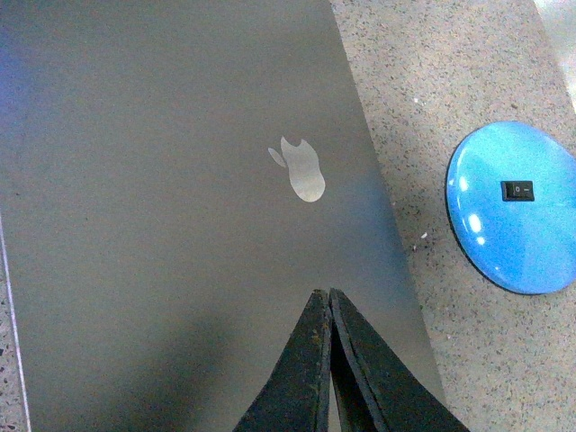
What is the distance between the camera and the point at 303,251 in mm? Digits only.
215
which one is more distant the point at 371,413 or the point at 256,336
point at 256,336
Work out which of the point at 155,111 and the point at 517,32 is closer to the camera.
point at 155,111
I'd like the distance from the camera to the point at 441,286. Report lengths in mm. Digits only.
252
Does the gap between the lens and the point at 505,227 exceed 100 mm?
Yep
Report the point-to-point distance between the point at 505,227 and the point at 441,286. Report lengths in mm. Digits only.
63
